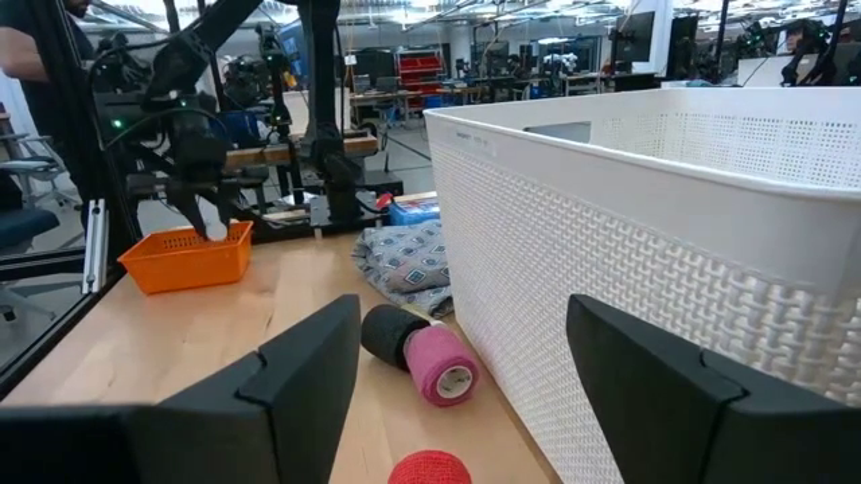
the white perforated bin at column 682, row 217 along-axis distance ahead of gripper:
0.030 meters.
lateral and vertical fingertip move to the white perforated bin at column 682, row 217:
Right 0.066 meters; up 0.016 meters.
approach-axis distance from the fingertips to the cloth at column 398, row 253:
0.381 meters.
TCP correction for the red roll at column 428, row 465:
Left 0.012 meters; down 0.143 meters.
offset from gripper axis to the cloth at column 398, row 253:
Left 0.048 meters; down 0.138 meters.
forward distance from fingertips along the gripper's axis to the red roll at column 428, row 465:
0.085 meters.
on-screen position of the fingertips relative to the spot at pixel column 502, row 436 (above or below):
Above.
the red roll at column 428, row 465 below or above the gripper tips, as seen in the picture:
Below.
